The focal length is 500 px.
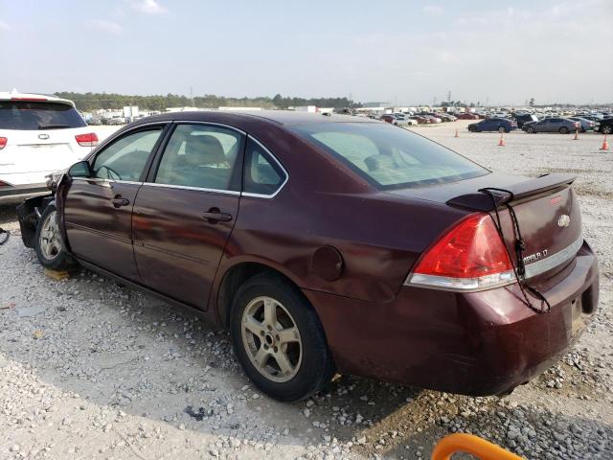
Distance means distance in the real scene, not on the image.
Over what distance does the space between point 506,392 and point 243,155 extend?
193 centimetres

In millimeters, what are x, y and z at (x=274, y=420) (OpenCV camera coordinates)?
(-178, 1053, 2754)

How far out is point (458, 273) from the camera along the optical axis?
2.12 meters

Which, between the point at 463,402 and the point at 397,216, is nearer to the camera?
the point at 397,216

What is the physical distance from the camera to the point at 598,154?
18.5 m

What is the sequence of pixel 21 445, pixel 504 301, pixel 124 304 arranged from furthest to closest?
pixel 124 304 > pixel 21 445 > pixel 504 301

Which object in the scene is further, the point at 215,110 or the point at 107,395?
the point at 215,110

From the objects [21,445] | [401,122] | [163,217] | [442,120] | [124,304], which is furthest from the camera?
[442,120]

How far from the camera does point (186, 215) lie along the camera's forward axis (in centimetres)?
317

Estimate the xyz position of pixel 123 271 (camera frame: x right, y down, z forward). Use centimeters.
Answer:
(-144, 33, 390)

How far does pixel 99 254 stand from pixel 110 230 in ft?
1.20

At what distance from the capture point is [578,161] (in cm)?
1608

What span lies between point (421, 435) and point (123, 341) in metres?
2.24

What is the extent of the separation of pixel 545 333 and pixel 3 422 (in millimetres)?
2852

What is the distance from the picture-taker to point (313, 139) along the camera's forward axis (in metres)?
2.89

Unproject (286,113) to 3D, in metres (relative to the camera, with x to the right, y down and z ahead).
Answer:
(-0.14, -0.83, 3.56)

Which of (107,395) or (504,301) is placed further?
(107,395)

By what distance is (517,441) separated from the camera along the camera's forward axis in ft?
8.35

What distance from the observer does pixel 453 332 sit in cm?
213

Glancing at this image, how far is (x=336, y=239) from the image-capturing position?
2.40m

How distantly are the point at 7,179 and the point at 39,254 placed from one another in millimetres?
2249

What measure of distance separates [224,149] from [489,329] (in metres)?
1.95

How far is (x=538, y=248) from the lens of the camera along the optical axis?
2383 mm
